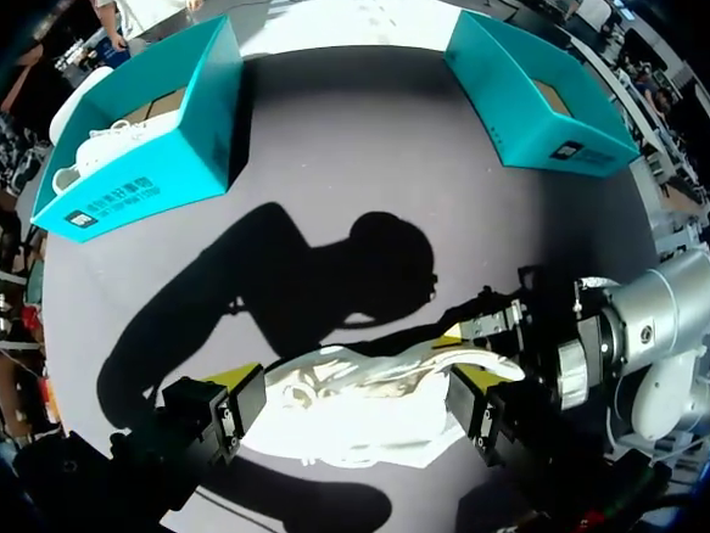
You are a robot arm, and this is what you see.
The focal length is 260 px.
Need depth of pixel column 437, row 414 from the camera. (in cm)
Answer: Its depth is about 17.3 centimetres.
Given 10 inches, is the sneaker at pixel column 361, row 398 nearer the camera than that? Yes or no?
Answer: Yes.
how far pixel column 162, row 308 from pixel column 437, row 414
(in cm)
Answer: The distance is about 34.2 centimetres.
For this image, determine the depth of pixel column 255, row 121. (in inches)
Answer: Estimated at 13.0 inches.
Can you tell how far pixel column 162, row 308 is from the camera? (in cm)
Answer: I'd say 27.0 centimetres.
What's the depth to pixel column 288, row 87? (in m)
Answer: About 0.347 metres from the camera.
